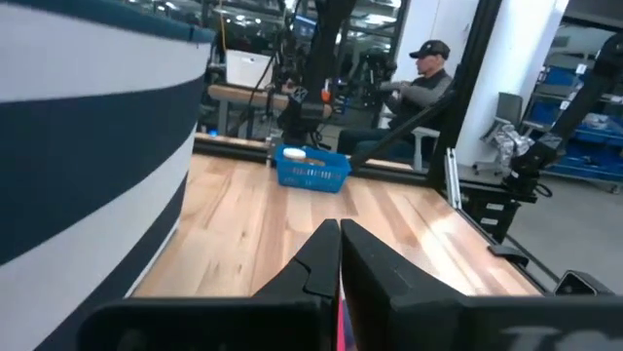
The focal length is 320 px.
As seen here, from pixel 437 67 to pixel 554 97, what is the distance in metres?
3.988

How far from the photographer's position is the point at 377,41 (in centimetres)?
406.8

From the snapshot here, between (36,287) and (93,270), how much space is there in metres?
0.048

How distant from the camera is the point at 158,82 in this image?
7.30 inches

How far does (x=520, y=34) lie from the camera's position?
178.15 inches

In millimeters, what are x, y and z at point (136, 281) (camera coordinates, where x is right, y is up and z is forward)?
(-173, -100, 307)

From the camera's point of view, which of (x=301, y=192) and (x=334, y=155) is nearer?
(x=301, y=192)

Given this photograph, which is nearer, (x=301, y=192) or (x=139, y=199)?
(x=139, y=199)

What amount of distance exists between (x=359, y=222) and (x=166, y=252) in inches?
12.23

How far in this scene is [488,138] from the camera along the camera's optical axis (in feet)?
16.359

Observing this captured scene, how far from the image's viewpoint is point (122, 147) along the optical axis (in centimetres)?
17.2

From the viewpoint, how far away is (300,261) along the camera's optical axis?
7.3 cm

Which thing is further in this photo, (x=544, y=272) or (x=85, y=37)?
(x=544, y=272)

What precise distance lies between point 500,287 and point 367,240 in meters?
0.452

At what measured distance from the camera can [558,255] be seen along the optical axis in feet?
8.685

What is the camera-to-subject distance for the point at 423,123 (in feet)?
2.459

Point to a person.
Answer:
(422, 83)

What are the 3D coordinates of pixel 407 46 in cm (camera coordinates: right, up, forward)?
(120.6, 169.8, 402.8)
